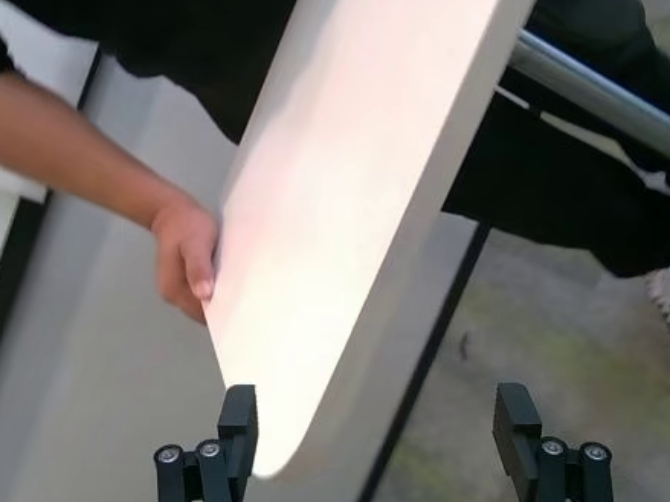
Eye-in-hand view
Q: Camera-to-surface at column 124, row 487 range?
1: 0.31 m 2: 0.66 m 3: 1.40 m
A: 3
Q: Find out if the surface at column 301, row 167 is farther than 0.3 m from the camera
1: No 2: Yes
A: 2
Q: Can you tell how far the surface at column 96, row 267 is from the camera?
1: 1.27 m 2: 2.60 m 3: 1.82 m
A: 1
